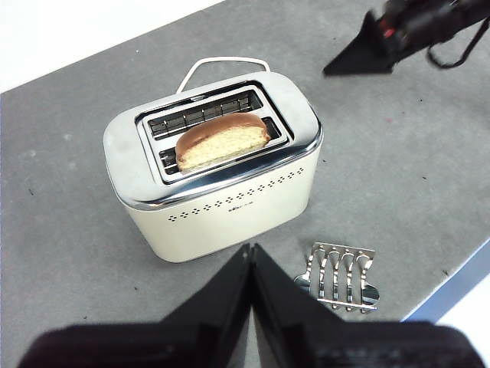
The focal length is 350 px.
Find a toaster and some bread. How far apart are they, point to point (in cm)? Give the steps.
Toaster: pixel (193, 214), depth ≈ 38.3 cm
Bread: pixel (225, 137), depth ≈ 37.4 cm
Difference across the image ≈ 9.1 cm
Depth difference = 38.3 - 37.4 = 0.9 cm
Straight-line distance = √(difference across the image² + depth difference²) = √(9.1² + 0.9²) = 9.1 cm
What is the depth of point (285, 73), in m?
0.719
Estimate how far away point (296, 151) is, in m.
0.386
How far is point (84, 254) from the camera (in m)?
0.519
